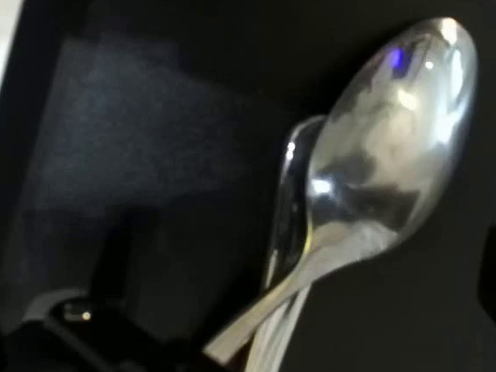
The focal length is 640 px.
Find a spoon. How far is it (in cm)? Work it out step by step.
Position in the image: (389, 141)
Opposite edges: (308, 175), (413, 231)
Size in the image = √((413 − 308)² + (231 − 175)²) = 119 px
Real size ≈ 3.3 cm
Distance = focal length × real size ÷ size in the image = 640 × 3.3 ÷ 119 = 17.7 cm
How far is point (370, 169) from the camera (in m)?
0.166
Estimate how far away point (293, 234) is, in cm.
17.7
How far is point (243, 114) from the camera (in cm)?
17.2
